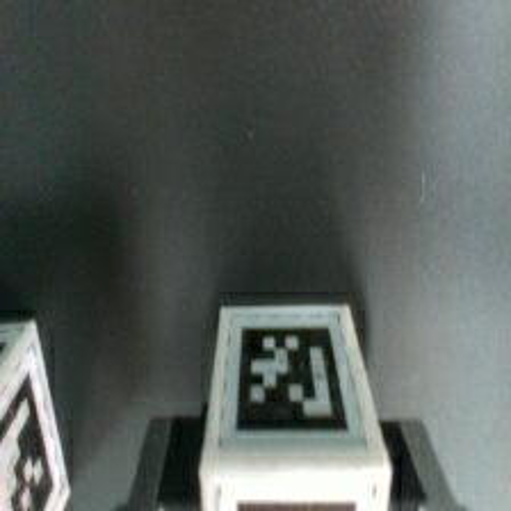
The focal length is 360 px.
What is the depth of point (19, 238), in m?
0.083
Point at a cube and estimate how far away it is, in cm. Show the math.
Pixel: (290, 425)
Opposite edges: (211, 408), (372, 408)
Apparent size = 372 - 211 = 161 px
Real size: about 2.8 cm
Depth = focal length * real size / apparent size = 360 * 2.8 / 161 = 6.3 cm
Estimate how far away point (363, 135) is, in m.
0.078
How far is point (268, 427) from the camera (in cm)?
6.1
